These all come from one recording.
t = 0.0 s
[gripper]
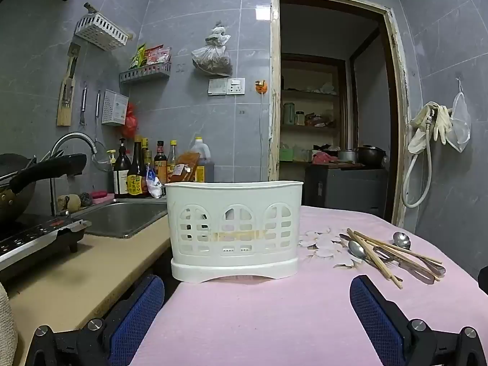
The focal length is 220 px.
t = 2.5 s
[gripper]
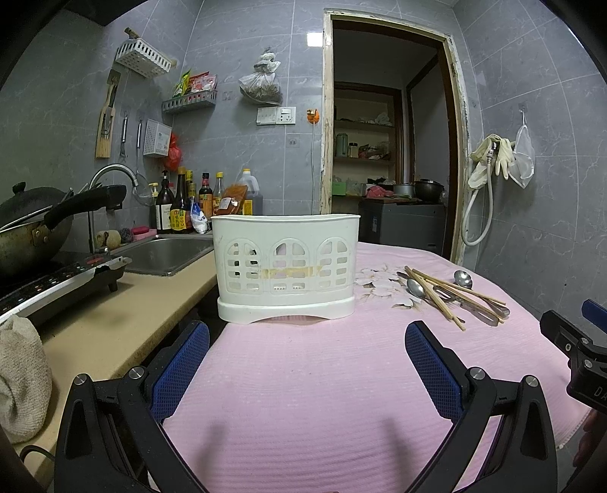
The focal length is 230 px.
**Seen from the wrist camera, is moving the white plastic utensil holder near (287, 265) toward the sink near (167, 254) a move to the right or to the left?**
left

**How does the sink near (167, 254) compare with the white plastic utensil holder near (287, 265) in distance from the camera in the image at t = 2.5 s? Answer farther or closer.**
farther

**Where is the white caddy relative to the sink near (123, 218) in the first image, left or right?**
right

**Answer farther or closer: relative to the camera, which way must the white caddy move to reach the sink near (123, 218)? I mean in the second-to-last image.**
farther

